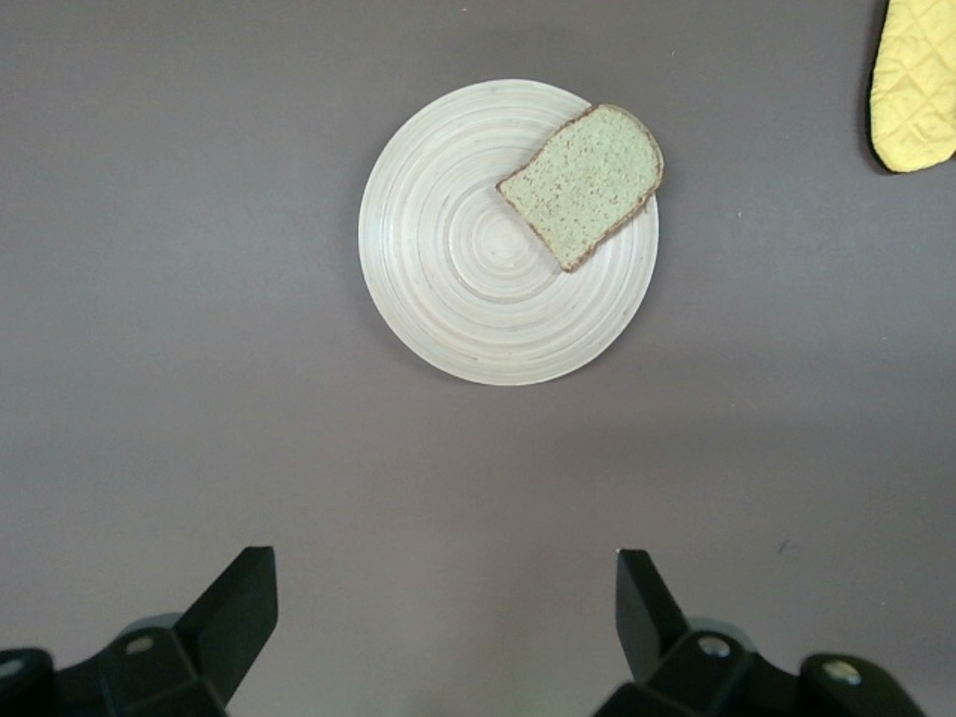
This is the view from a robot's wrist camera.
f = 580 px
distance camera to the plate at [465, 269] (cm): 62
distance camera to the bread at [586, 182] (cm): 57
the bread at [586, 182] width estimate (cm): 14
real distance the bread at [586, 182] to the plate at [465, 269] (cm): 15
